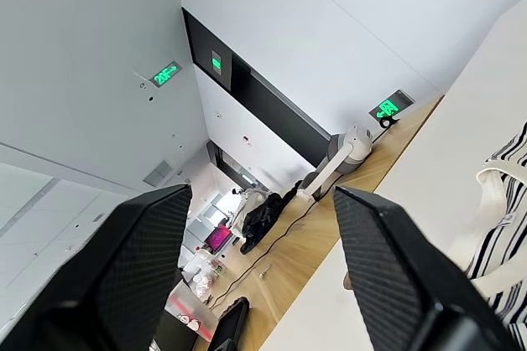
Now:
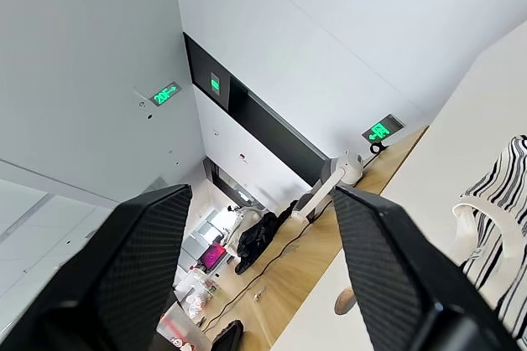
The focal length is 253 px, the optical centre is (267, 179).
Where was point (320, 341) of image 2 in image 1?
[328, 316]
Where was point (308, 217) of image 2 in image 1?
[314, 195]
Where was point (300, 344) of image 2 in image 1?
[307, 319]
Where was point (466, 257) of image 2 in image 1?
[495, 225]
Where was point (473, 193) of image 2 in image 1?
[501, 157]
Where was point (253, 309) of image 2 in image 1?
[259, 286]
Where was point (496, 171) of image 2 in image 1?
[526, 132]
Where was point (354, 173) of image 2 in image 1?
[363, 149]
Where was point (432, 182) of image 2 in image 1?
[450, 151]
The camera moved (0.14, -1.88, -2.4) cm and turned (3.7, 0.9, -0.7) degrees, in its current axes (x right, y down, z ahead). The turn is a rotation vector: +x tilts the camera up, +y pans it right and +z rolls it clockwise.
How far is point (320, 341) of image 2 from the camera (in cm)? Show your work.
Match in image 1: (328, 316)
Lens distortion: small
Corrected for the turn = (328, 316) rotated by (-3.7, -0.9, 0.7) degrees = (324, 338)
Parallax in x = 324 - 320 = 4 px, too small to triangulate
Estimated depth ≈ 35.9 cm
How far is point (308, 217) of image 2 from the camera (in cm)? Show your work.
Match in image 1: (314, 195)
Lens distortion: small
Corrected for the turn = (314, 195) rotated by (-3.7, -0.9, 0.7) degrees = (310, 212)
Parallax in y = 212 - 217 = -5 px, too small to triangulate
Estimated depth ≈ 84.9 cm
